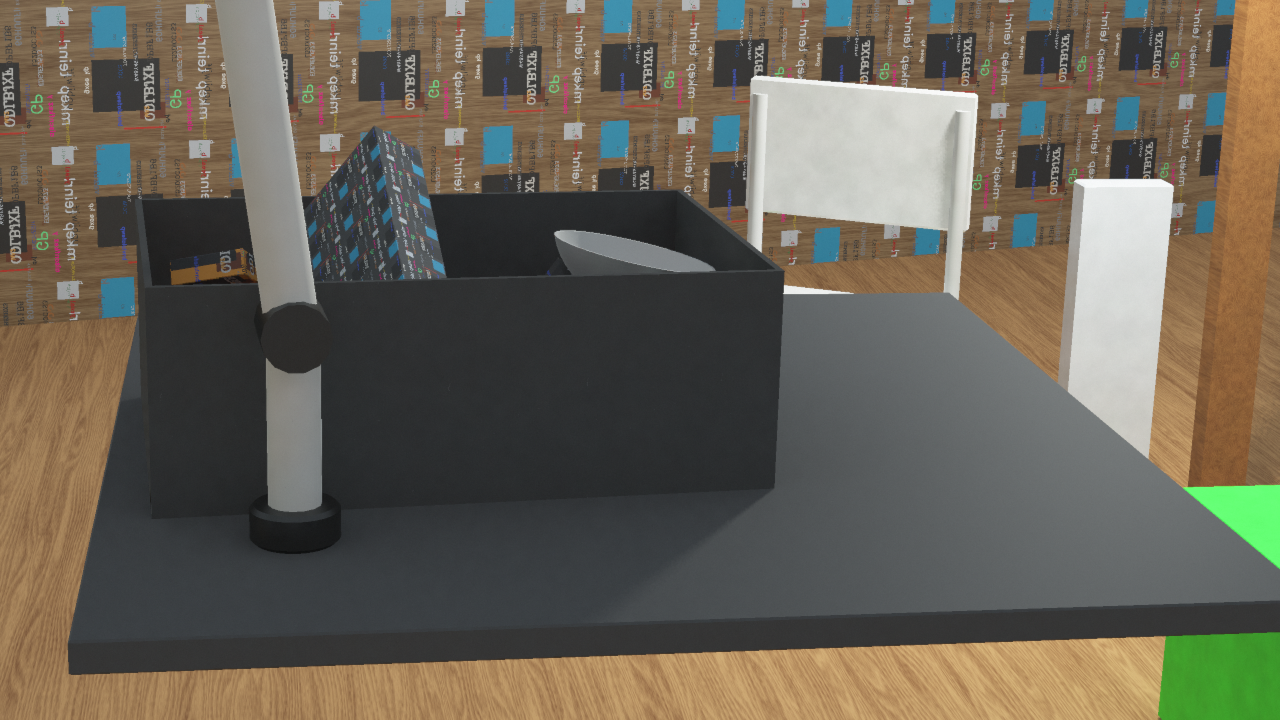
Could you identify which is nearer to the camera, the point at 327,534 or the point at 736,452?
the point at 327,534

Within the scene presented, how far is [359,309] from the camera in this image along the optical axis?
208.8cm

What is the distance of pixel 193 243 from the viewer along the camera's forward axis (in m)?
2.432

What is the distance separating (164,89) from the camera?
560.0cm

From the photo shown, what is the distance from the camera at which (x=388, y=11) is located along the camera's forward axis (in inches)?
227.91

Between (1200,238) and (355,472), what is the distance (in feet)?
17.346

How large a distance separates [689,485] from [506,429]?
19.3 cm

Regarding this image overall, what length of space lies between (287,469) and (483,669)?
167.5 centimetres

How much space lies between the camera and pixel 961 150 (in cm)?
406.0

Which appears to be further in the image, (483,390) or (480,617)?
(483,390)

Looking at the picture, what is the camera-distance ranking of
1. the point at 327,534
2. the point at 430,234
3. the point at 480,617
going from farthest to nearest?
the point at 430,234
the point at 327,534
the point at 480,617

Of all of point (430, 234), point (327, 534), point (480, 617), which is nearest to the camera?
point (480, 617)

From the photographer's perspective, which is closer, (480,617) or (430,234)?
(480,617)

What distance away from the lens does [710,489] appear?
221.8 centimetres

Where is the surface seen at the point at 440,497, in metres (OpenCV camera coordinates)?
(-0.190, 0.131, 2.156)

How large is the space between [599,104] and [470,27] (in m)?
0.430

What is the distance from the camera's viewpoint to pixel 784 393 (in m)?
2.558

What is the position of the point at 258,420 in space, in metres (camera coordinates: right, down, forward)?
(-0.352, 0.056, 2.094)

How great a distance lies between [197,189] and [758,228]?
1.989m

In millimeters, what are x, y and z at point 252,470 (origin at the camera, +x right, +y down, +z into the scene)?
(-360, 103, 2106)

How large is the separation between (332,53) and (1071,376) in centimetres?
229.2

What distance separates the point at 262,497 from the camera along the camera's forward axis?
6.750 feet

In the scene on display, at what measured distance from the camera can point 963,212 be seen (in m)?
4.096
